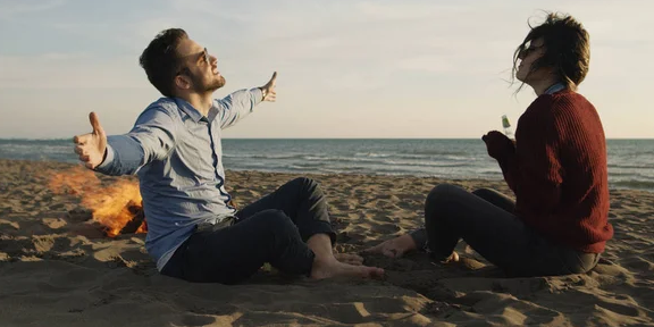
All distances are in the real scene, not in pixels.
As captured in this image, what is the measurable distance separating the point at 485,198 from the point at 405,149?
42.6m

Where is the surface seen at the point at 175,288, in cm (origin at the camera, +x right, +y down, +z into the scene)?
(-96, 79, 326)

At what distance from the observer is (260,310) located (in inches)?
111

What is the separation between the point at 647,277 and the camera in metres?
3.63

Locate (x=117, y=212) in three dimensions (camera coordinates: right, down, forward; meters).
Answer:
(-2.19, 0.52, 5.37)

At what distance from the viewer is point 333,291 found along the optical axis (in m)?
3.15

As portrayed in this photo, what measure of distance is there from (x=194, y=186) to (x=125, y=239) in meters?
2.12

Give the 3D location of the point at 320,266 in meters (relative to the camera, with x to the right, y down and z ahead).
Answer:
(-0.04, 0.69, 3.44)

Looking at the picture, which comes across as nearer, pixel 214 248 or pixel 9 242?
pixel 214 248

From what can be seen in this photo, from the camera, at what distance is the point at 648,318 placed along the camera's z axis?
9.21 ft

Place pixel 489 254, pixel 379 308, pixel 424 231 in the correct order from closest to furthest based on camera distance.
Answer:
pixel 379 308 → pixel 489 254 → pixel 424 231

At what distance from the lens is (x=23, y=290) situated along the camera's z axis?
3259 mm

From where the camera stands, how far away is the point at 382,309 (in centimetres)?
286

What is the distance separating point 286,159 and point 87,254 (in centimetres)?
2607

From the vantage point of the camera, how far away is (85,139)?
219cm

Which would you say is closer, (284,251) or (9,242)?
(284,251)

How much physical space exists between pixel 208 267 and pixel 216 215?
13.5 inches

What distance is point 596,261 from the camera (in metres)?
3.45

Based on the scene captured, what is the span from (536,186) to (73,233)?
169 inches

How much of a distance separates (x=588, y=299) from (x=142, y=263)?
10.2 ft

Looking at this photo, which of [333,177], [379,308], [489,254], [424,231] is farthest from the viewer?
[333,177]

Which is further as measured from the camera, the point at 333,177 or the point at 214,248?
the point at 333,177

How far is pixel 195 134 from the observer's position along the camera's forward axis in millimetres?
3295
